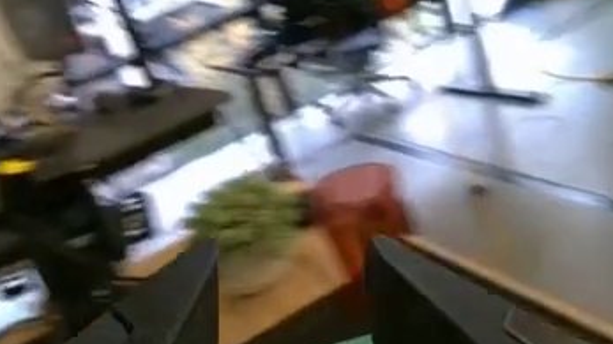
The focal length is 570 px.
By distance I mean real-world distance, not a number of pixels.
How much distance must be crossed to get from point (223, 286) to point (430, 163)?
7.767ft

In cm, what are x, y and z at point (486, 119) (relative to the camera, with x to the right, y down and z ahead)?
(96.7, -29.0, 323.6)

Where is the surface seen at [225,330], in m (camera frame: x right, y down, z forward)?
(-0.100, 0.192, 0.691)

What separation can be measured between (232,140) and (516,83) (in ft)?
5.515

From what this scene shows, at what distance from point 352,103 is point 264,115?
38.18 inches

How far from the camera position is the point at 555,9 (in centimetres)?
421.9

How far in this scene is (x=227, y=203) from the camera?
711mm

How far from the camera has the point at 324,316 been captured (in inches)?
26.05

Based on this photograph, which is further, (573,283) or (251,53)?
(251,53)

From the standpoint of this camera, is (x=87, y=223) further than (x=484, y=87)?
No

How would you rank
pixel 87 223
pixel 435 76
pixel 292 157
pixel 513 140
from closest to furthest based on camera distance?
pixel 87 223, pixel 513 140, pixel 292 157, pixel 435 76

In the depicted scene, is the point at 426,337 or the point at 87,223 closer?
the point at 426,337

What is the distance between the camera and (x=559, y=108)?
309.3 cm

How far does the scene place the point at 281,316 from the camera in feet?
2.246

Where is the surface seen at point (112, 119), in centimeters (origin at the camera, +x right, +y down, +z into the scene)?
(-47.9, -13.0, 136.7)

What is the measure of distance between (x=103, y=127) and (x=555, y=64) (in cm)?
290.9

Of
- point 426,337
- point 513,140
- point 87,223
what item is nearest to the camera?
point 426,337

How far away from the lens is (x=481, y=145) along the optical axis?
9.759ft

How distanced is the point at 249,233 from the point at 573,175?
2.134m

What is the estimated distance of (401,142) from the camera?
130.20 inches

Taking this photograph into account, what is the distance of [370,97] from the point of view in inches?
157.66

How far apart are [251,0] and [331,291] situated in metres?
2.992

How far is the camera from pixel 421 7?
3036mm
